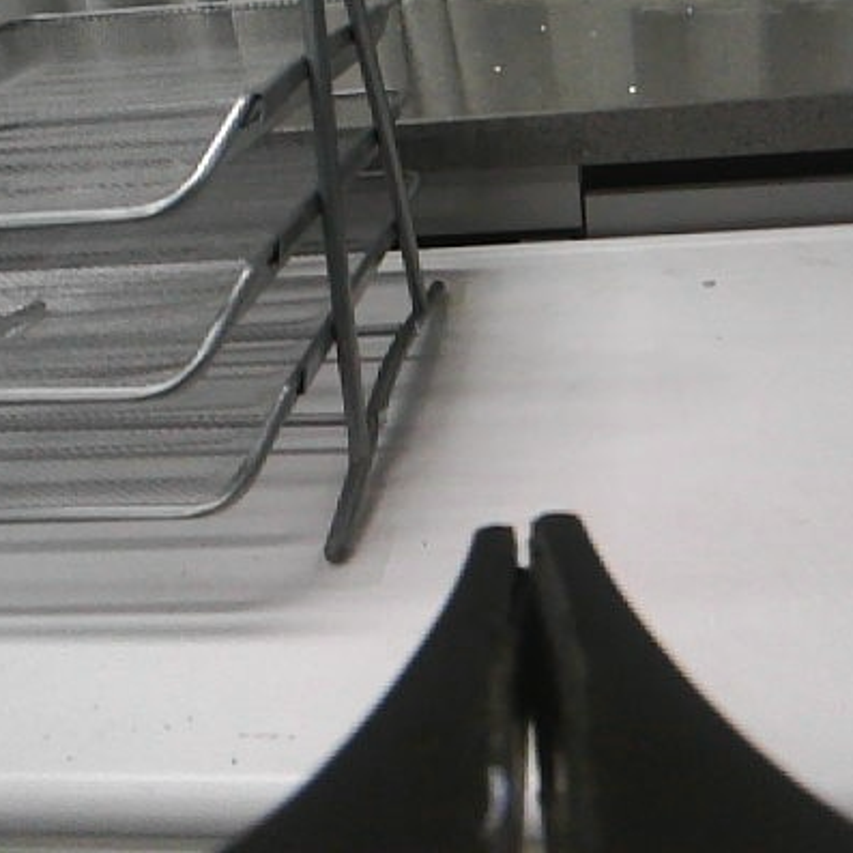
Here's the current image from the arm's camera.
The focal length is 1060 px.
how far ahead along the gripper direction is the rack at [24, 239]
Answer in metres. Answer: 0.28
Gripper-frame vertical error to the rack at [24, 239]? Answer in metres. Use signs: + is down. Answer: 0.04
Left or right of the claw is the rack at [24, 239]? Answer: left
